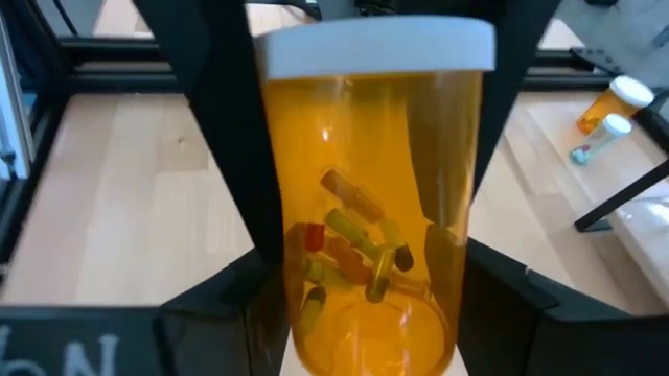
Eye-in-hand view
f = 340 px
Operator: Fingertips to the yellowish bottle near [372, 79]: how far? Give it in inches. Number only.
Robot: 2.6
